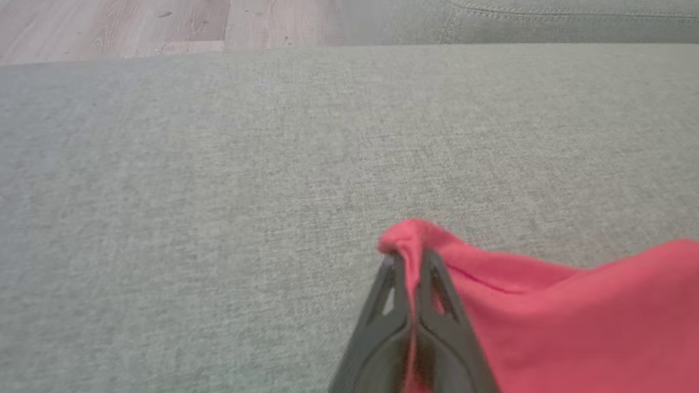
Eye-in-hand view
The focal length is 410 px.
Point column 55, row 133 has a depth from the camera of 194 millimetres.
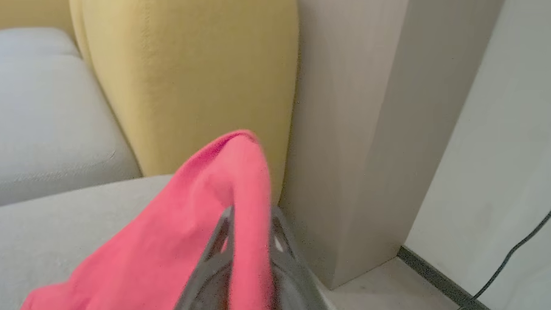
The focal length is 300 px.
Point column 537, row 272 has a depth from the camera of 542 millimetres.
